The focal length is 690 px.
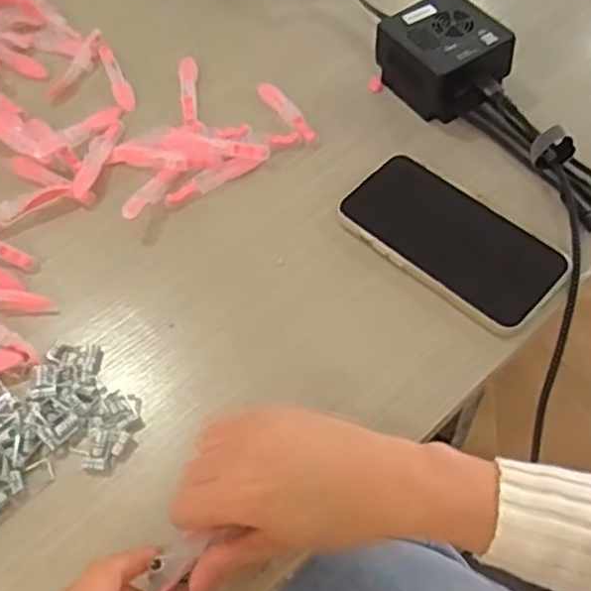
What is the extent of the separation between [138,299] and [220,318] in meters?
0.056

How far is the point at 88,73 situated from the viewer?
0.568 metres

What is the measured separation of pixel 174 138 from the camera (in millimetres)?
503

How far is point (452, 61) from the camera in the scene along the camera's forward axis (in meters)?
0.471

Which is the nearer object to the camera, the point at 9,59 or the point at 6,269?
the point at 6,269

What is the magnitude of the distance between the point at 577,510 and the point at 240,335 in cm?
21.4

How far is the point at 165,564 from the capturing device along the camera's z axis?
342 mm

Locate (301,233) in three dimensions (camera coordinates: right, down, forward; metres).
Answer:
(0.004, -0.042, 0.462)

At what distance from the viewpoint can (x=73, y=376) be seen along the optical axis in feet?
1.367

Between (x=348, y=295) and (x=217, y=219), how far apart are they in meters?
0.110

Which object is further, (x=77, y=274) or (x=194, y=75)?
(x=194, y=75)

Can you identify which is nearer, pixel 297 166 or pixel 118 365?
pixel 118 365

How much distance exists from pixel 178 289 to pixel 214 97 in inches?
6.83

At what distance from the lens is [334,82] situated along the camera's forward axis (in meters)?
0.542

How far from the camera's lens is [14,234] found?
1.581 ft

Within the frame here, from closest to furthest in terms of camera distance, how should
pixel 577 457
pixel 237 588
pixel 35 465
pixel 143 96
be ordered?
pixel 237 588 → pixel 35 465 → pixel 143 96 → pixel 577 457

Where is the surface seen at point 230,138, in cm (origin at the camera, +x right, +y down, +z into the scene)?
(-4.7, -11.5, 50.6)

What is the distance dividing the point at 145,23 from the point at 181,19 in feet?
0.104

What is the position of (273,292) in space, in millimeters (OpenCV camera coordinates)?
(-14, -2, 443)

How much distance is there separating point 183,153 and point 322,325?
0.553ft

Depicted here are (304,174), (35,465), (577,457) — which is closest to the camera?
(35,465)

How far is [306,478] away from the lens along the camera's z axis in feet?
1.057

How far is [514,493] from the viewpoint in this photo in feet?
1.072
